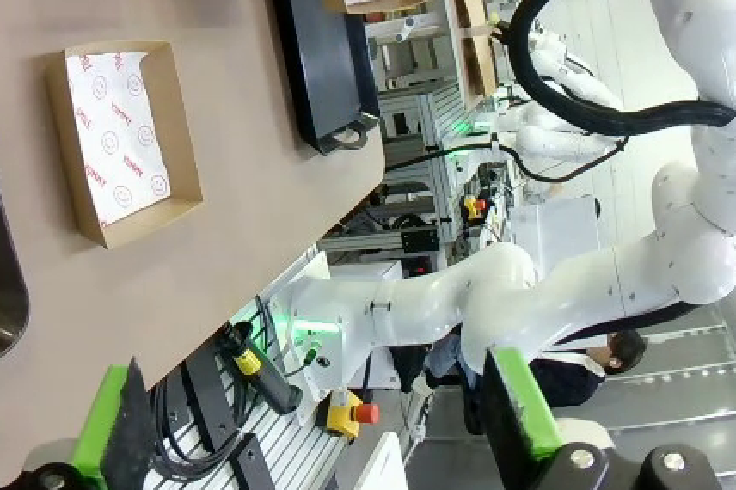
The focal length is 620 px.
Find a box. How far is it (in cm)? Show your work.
Location: (157, 67)
Endpoints: (104, 42), (144, 234)
Size in the image = sqrt((144 - 104)^2 + (234 - 42)^2) = 196 px
True size ≈ 15.6 cm
Distance from the camera = focal length * true size / size in the image = 620 * 15.6 / 196 = 49.3 cm
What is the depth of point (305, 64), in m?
0.820
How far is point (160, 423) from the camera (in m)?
0.658
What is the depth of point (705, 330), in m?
4.045
